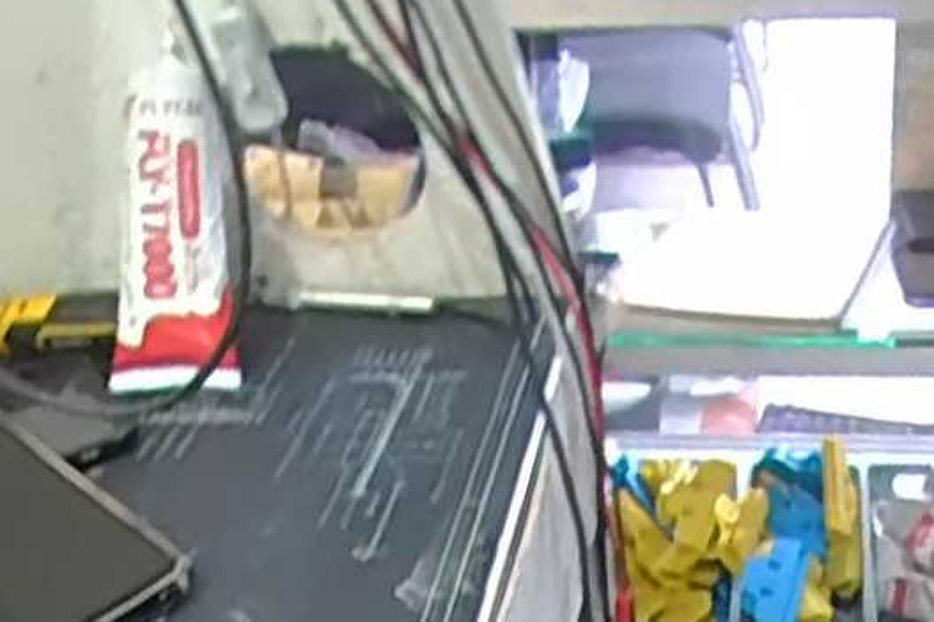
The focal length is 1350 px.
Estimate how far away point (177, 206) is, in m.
0.597
